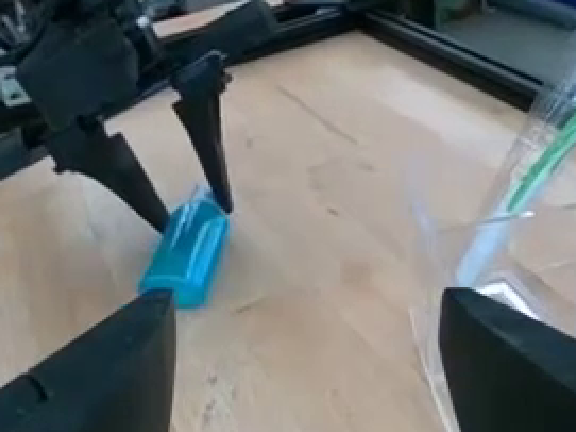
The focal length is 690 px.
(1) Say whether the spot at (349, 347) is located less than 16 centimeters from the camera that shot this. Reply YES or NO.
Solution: NO
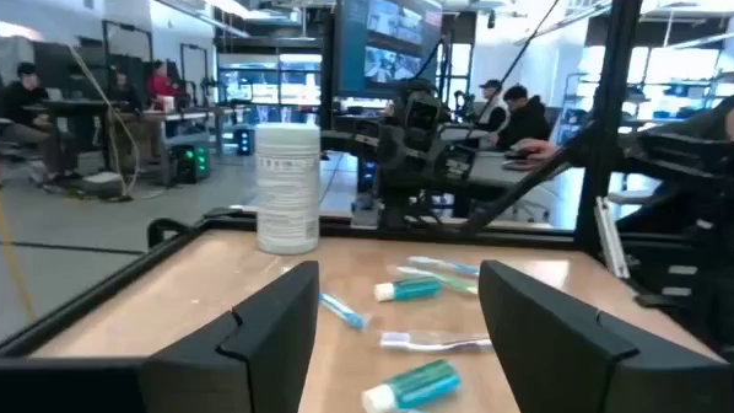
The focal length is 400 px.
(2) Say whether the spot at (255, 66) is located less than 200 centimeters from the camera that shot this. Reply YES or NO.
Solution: NO
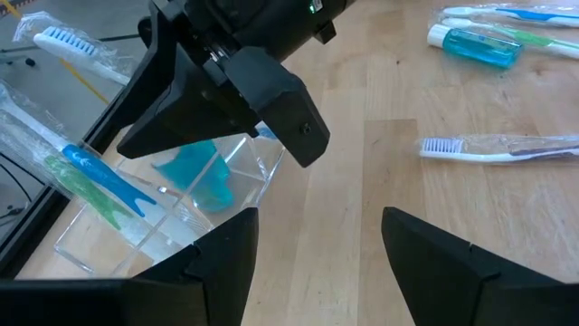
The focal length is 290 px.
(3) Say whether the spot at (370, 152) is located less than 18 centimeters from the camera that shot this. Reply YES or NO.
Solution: NO
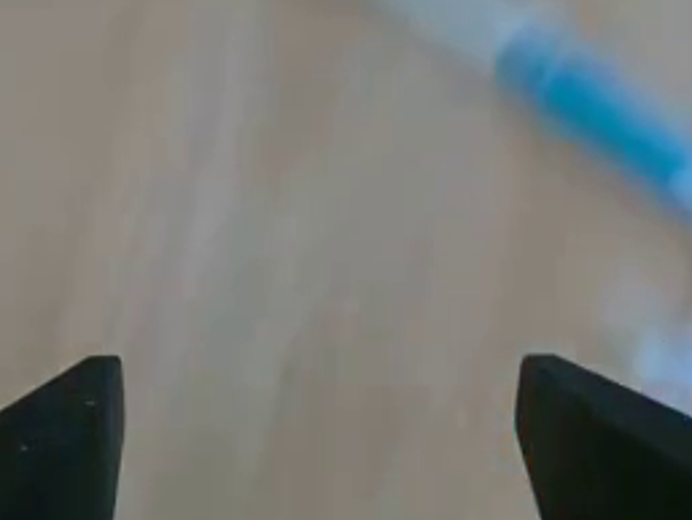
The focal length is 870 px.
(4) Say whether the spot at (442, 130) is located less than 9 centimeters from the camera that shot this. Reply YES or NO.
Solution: NO
